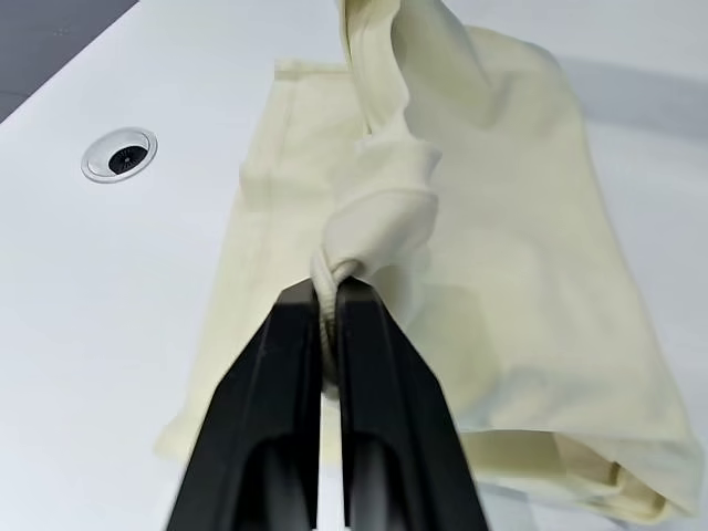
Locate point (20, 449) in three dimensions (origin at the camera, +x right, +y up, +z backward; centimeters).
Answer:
(-18.6, -9.4, -18.2)

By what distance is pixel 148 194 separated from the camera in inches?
10.23

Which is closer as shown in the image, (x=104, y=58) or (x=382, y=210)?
(x=382, y=210)

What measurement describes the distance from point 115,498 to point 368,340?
0.189 m

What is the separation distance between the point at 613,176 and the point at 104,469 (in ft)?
1.224

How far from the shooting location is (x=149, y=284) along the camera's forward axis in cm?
22.3

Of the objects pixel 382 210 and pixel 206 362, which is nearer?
pixel 382 210

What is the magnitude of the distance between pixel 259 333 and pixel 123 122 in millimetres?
337

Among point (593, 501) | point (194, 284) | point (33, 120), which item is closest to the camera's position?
point (593, 501)

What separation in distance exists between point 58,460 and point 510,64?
0.408 metres

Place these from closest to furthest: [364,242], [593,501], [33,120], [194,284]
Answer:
[364,242]
[593,501]
[194,284]
[33,120]

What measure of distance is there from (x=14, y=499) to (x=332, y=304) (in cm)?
22.6

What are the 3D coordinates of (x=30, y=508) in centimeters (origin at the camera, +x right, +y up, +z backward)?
(-16.9, -11.8, -16.9)

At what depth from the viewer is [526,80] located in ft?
0.879

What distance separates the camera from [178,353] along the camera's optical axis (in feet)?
0.662

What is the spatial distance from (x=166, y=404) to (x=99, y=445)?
0.039 meters

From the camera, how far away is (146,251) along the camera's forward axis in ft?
0.771

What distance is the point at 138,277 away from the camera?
22.6cm

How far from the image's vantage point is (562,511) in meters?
0.154

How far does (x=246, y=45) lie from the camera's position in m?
0.348

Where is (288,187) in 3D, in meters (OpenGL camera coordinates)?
(-0.050, 0.071, -0.251)

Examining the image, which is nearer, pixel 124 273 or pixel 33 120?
pixel 124 273

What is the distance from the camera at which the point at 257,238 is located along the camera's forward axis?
23.5 cm
